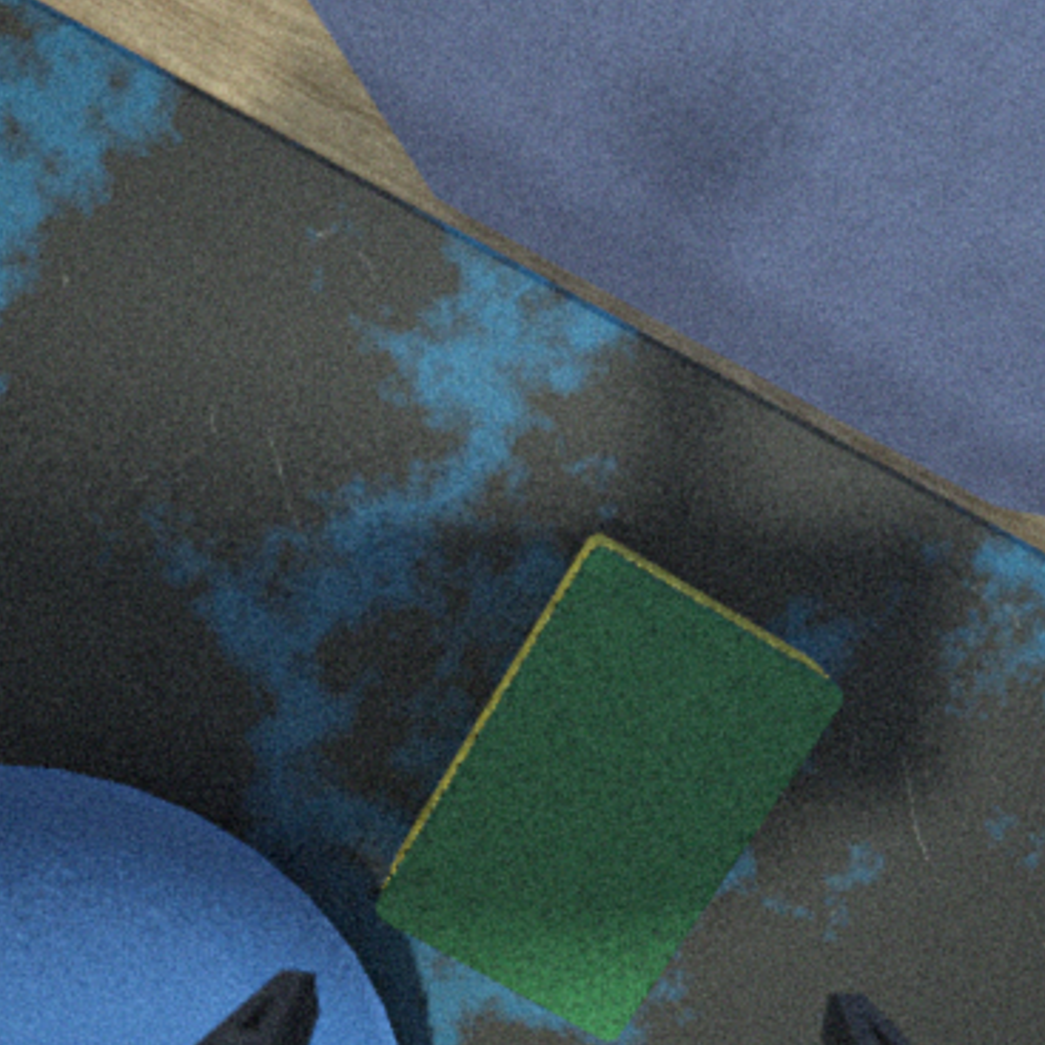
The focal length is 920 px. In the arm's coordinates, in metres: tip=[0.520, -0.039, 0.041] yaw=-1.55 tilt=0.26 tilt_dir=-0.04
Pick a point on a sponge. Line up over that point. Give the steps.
Sponge: pixel (607, 790)
Going straight down, the gripper lands at: (573, 729)
Gap right in the image: about 0.008 m
Gap up in the image: about -0.013 m
Image right, in the arm's axes = (cos(yaw), sin(yaw)) = (cos(-1.55), sin(-1.55)) = (0.021, -1.000)
Image up, in the arm's axes = (-sin(yaw), cos(yaw)) = (1.000, 0.021)
Move = gap right * image right + gap up * image up = 0.008 * (0.021, -1.000) + (-0.013) * (1.000, 0.021) = (-0.013, -0.008) m
Target = tip + move = (0.520, -0.039) + (-0.013, -0.008) = (0.507, -0.047) m
Distance to move = sqrt((-0.013)^2 + (-0.008)^2) = 0.015 m
Lined up already (within 0.02 m)? 0.015 < 0.02, so yes
